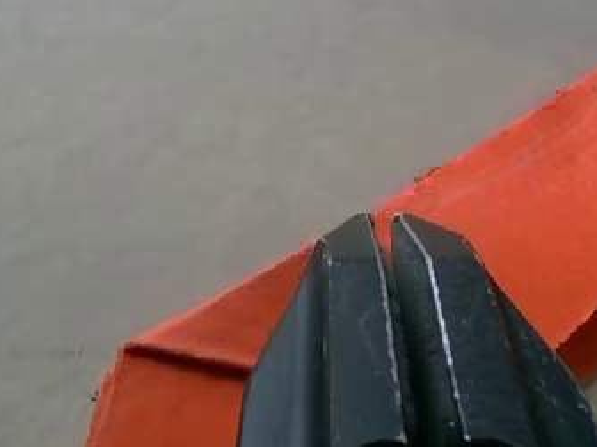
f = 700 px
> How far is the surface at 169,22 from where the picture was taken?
5.3 inches.
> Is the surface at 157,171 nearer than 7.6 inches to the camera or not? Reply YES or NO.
YES.
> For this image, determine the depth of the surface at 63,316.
4.1 inches.
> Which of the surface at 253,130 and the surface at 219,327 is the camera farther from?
The surface at 253,130.
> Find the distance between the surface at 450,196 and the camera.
4.3 inches.
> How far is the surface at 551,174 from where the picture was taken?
4.4 inches.
